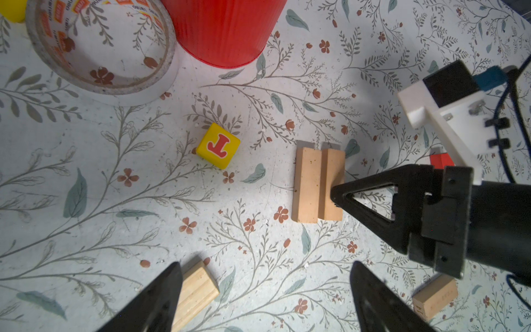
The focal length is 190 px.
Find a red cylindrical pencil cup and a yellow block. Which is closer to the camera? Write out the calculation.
Red cylindrical pencil cup: at (222, 29), depth ≈ 14.2 cm
Yellow block: at (220, 143), depth ≈ 16.6 cm
Compare the depths: 14.2 < 16.6
Answer: red cylindrical pencil cup
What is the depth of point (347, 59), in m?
0.247
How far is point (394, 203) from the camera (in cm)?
16.1
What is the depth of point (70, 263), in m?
0.141
